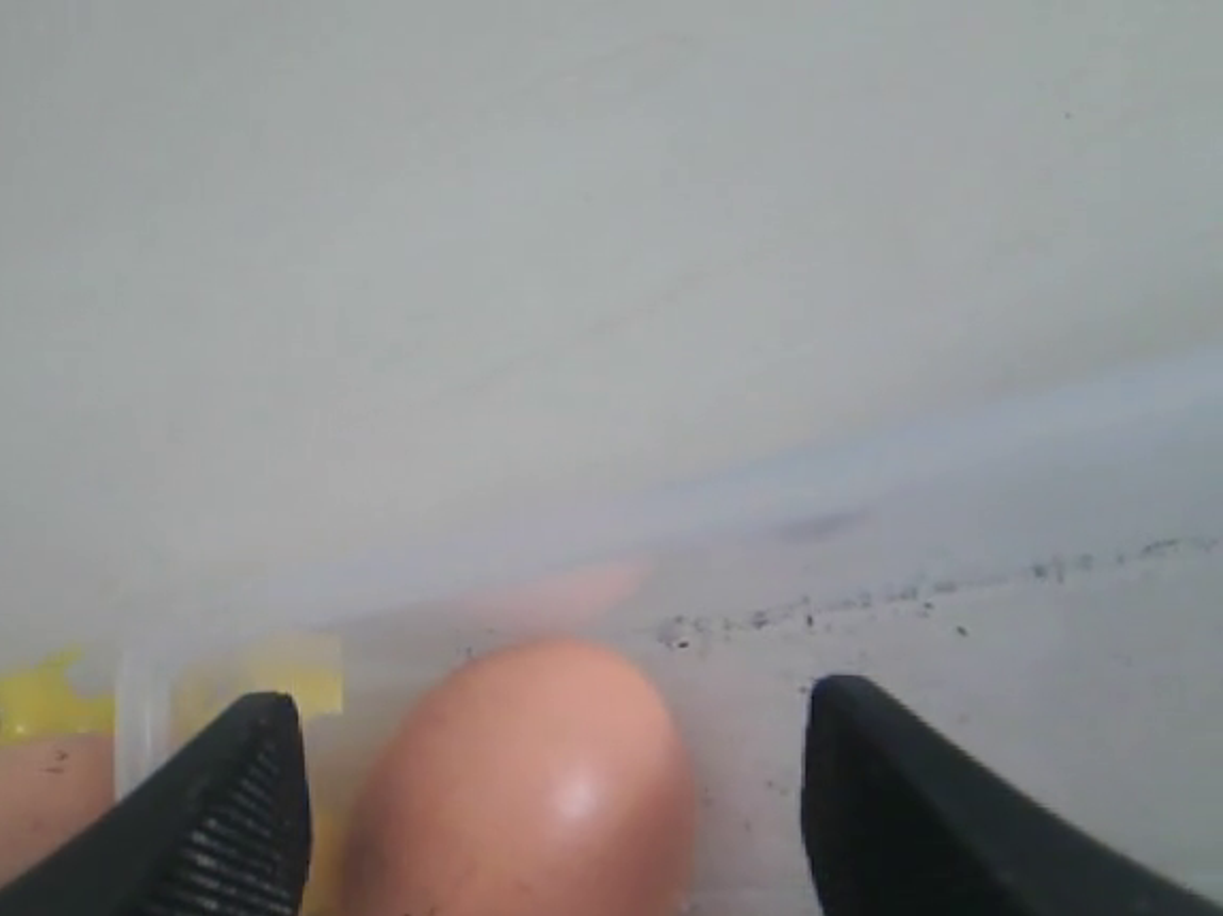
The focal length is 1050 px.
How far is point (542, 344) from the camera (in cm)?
18.3
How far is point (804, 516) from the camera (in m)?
0.150
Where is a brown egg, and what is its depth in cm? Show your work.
Pixel: (520, 853)
Edges: (350, 831), (693, 831)
Apparent span = 693 − 350 = 343 px
Physical span ≈ 4.3 cm
Depth = focal length × physical span ÷ apparent span = 1050 × 4.3 ÷ 343 = 13.2 cm
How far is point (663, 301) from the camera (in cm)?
17.2
